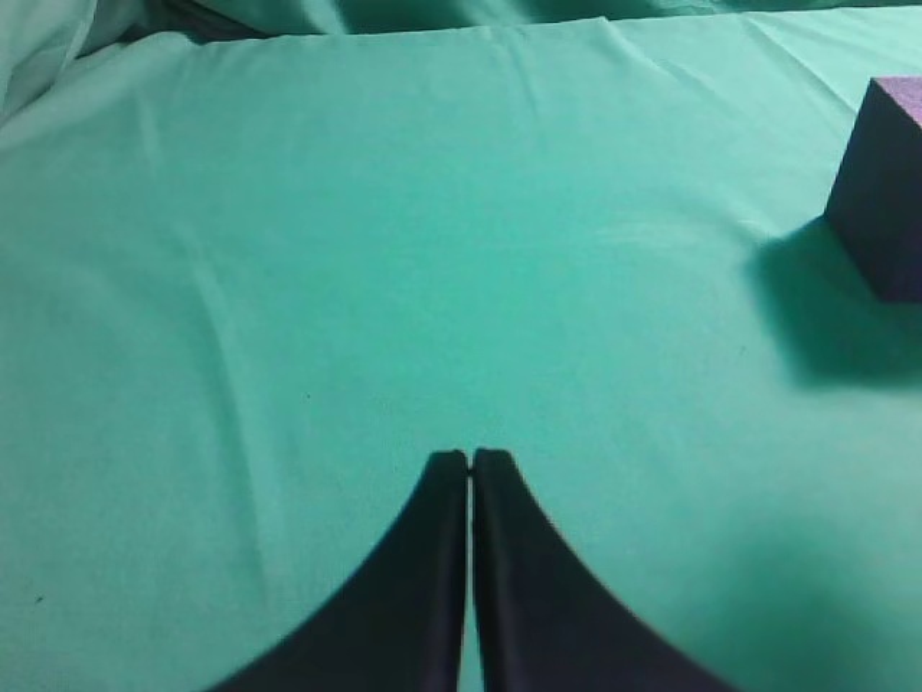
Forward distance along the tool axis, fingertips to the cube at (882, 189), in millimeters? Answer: Estimated 232 millimeters.
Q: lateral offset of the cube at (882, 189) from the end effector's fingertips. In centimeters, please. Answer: Looks like 19.1 centimeters right.
